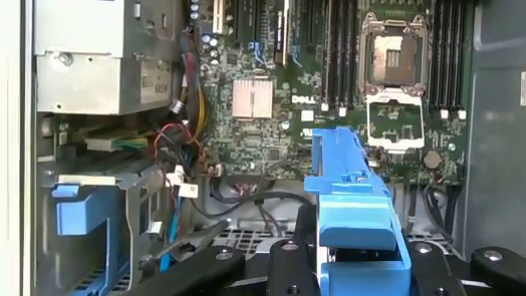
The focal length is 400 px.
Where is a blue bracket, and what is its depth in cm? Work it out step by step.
Position in the image: (357, 217)
Endpoints: (319, 233), (398, 220)
Span in the image = sqrt((398 - 319)^2 + (233 - 220)^2) = 80 px
Physical span ≈ 2.2 cm
Distance from the camera = focal length * physical span / span in the image = 400 * 2.2 / 80 = 11.0 cm
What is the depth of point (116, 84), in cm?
30.4
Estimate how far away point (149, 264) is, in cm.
35.6
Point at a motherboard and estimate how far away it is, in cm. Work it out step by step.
Position in the image: (339, 26)
Endpoints: (199, 43), (468, 53)
Span in the image = sqrt((468 - 199)^2 + (53 - 43)^2) = 269 px
Physical span ≈ 31.0 cm
Distance from the camera = focal length * physical span / span in the image = 400 * 31.0 / 269 = 46.1 cm
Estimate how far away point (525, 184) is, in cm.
33.9
